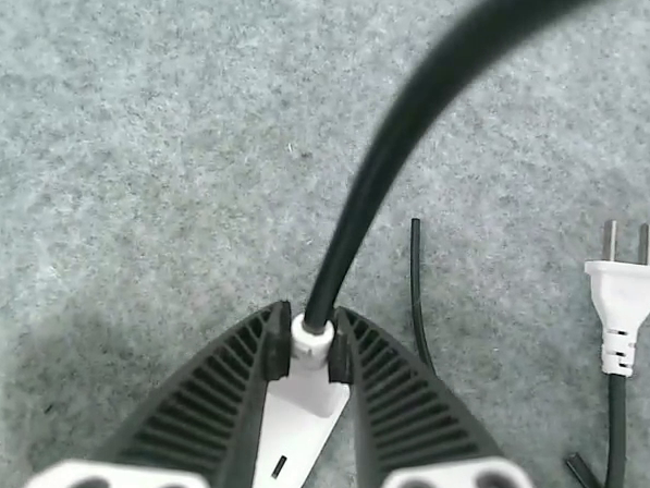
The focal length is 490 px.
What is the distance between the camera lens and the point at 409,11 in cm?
21.0

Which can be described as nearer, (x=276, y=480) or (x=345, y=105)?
(x=276, y=480)

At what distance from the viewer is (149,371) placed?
177 mm

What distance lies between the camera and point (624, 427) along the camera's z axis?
0.531 feet

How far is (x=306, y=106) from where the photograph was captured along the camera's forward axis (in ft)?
0.66

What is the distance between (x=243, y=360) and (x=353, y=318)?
0.100 feet

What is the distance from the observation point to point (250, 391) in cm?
9.9

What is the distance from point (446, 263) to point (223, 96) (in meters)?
0.11

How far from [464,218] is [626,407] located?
0.09 metres

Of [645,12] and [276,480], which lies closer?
[276,480]

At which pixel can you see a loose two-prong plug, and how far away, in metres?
[627, 283], 0.165 metres

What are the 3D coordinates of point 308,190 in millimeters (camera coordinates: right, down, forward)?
(-6, -21, 191)

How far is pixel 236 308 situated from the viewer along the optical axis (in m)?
0.18

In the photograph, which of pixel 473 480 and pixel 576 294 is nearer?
pixel 473 480

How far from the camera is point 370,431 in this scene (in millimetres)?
90

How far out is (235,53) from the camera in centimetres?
20.8

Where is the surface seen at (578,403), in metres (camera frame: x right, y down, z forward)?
(0.087, 0.055, 0.167)

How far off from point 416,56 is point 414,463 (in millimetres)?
169
